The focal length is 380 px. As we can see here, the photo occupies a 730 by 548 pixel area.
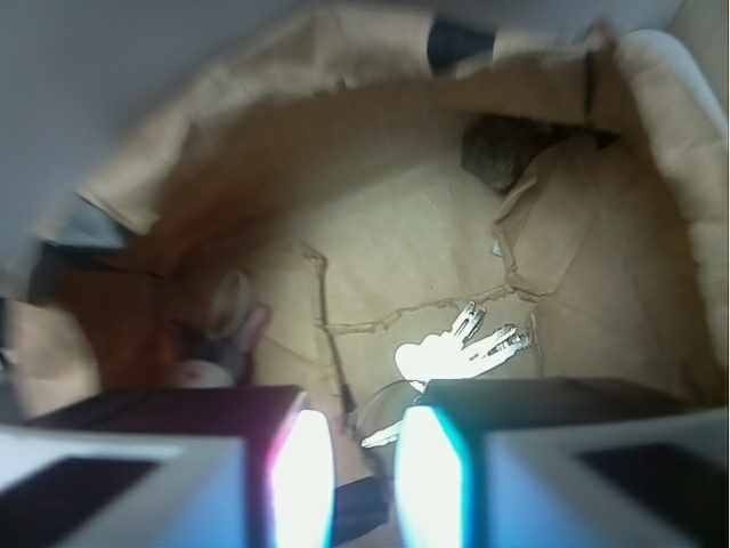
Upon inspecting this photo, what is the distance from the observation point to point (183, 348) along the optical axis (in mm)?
214

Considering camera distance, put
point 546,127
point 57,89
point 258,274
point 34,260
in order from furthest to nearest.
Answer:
1. point 258,274
2. point 546,127
3. point 57,89
4. point 34,260

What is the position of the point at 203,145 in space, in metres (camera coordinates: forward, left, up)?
(0.130, 0.050, 0.047)

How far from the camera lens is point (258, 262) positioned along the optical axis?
8.68 inches

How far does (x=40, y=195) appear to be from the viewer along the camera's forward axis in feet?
0.63

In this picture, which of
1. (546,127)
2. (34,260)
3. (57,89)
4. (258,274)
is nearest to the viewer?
(34,260)

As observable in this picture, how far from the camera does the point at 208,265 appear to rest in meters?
0.22

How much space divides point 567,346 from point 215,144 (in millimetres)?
185

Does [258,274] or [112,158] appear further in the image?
[258,274]

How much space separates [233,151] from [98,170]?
2.22 inches

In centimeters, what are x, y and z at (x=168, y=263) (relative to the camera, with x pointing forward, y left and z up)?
(21.1, 10.1, 0.9)

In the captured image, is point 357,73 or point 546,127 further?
point 546,127

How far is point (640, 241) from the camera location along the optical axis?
175 mm

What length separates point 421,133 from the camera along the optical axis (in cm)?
19.6

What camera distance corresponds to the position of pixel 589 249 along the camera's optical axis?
0.19m

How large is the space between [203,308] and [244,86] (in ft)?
0.45

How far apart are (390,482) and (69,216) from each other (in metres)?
0.18

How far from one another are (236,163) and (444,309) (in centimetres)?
12.8

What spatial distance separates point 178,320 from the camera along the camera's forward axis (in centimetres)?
22.2

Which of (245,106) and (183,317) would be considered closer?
(245,106)

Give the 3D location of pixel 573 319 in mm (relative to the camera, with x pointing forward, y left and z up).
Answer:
(185, -114, -20)

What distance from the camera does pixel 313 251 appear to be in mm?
216

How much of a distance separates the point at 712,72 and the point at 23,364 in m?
0.34
